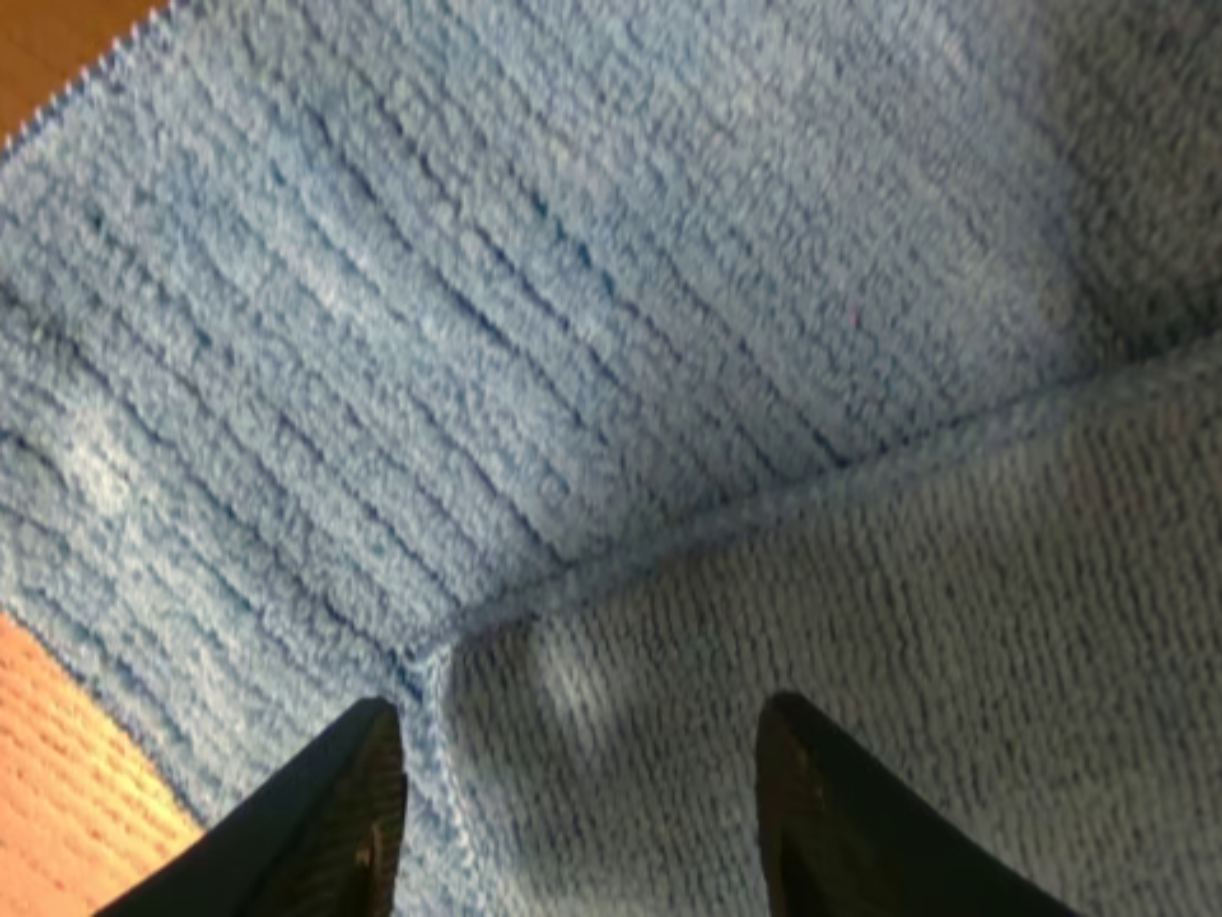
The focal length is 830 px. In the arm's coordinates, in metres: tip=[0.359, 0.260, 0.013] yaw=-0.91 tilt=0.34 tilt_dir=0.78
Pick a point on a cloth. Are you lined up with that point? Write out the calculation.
Cloth: pixel (563, 370)
Going straight down, the gripper lands at: (576, 689)
Error right in the picture ≈ -0.002 m
Error up in the picture ≈ 0.045 m
Picture right, in the arm's axes = (cos(yaw), sin(yaw)) = (cos(-0.91), sin(-0.91)) = (0.614, -0.790)
Picture up, in the arm's axes = (-sin(yaw), cos(yaw)) = (0.790, 0.614)
Move = error right × picture right + error up × picture up = -0.002 × (0.614, -0.790) + 0.045 × (0.790, 0.614) = (0.034, 0.029) m
Goal = tip + move = (0.359, 0.260) + (0.034, 0.029) = (0.393, 0.289) m
Distance to move = √(0.034² + 0.029²) = 0.045 m
Lined up (within 0.02 m)? 0.045 ≥ 0.02, so no
